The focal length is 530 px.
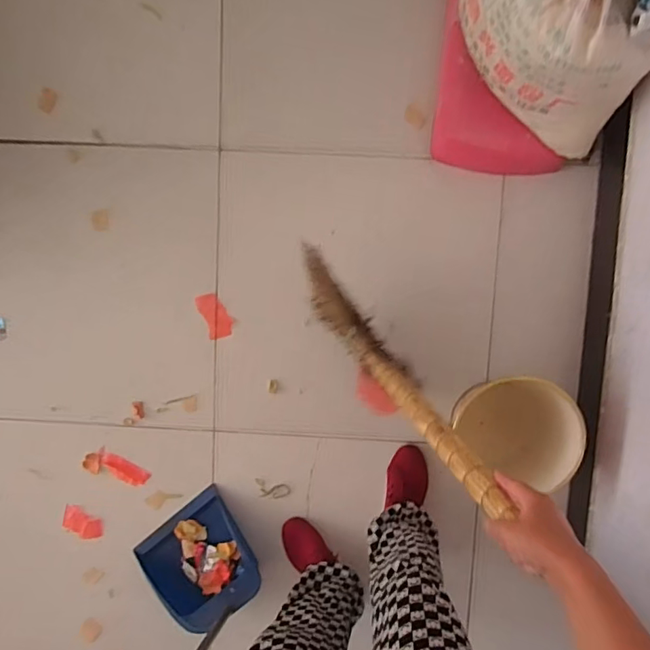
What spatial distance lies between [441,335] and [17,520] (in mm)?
1070

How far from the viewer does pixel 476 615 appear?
3.625 ft

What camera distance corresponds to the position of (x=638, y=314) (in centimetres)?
93.4

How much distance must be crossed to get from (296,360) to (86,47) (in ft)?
2.633

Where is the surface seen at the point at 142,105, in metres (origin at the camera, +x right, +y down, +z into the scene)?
(-0.390, -0.456, 1.294)

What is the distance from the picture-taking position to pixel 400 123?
1.199m

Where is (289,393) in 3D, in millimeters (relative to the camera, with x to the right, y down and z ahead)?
(-75, 169, 1193)

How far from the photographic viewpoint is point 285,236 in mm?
1191

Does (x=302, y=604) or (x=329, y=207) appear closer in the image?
(x=302, y=604)

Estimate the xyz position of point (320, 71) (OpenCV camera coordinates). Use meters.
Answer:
(-0.001, -0.518, 1.244)

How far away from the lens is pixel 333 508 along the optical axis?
1166 mm

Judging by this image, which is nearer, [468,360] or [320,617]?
[320,617]

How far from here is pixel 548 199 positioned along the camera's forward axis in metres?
1.170

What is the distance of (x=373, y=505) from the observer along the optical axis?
1.158 meters

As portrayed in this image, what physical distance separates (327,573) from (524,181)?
0.941 meters

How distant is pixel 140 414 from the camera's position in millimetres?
1207

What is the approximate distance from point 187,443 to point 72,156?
68.0cm

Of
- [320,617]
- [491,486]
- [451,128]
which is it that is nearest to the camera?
[491,486]

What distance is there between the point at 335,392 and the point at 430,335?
24.7cm

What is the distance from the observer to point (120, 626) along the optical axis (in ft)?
3.894

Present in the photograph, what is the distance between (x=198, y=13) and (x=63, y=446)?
3.254ft

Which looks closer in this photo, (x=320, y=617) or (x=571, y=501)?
(x=320, y=617)

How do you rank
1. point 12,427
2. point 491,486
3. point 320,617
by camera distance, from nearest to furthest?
1. point 491,486
2. point 320,617
3. point 12,427
